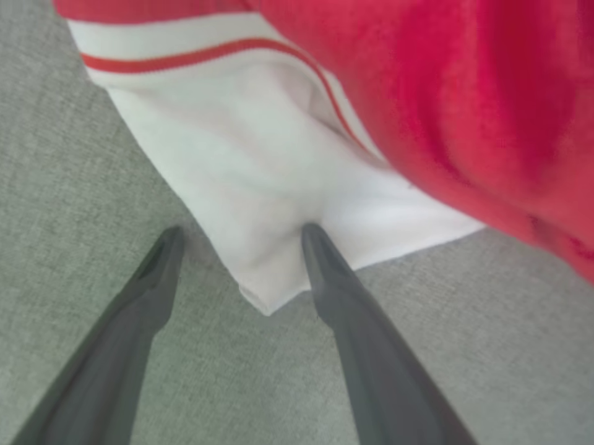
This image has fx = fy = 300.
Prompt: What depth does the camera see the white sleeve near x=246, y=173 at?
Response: Roughly 0.09m

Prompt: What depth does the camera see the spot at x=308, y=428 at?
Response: Roughly 0.12m

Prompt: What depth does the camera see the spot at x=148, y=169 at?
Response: Roughly 0.08m

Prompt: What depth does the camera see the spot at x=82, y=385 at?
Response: Roughly 0.05m

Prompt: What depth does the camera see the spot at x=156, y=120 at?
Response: Roughly 0.08m

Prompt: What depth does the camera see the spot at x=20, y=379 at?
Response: Roughly 0.09m

